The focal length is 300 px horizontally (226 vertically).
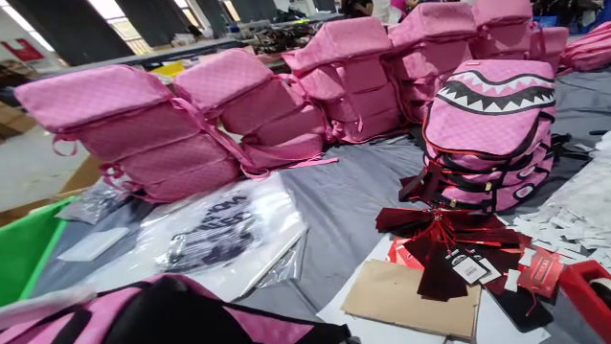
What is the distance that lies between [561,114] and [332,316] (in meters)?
1.353

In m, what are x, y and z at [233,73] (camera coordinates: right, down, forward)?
(-0.220, -0.432, 1.117)

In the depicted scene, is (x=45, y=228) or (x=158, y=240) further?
(x=45, y=228)

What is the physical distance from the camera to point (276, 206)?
3.564 feet

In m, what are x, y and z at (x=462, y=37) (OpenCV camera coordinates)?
(0.622, -0.729, 1.110)

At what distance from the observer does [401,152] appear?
3.866ft

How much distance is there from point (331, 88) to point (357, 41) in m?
0.234

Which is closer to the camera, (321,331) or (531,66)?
(321,331)

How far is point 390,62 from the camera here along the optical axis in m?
1.244

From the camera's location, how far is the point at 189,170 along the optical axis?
1304mm

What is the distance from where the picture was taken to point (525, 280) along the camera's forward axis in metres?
0.523

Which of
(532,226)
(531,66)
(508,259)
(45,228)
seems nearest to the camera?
(508,259)

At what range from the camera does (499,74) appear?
2.537 feet

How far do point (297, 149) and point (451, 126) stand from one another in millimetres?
692

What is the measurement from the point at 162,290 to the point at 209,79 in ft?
3.127

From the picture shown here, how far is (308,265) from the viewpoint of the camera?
80.4cm

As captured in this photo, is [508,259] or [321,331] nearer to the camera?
[321,331]

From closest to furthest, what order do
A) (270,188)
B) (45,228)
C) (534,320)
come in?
(534,320), (270,188), (45,228)

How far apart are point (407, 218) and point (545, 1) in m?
7.139

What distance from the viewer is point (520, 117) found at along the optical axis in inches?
27.06

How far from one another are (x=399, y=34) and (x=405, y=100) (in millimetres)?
345

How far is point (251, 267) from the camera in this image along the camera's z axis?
86.8cm

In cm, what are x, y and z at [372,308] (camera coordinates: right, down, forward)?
(13.8, 38.4, 61.6)
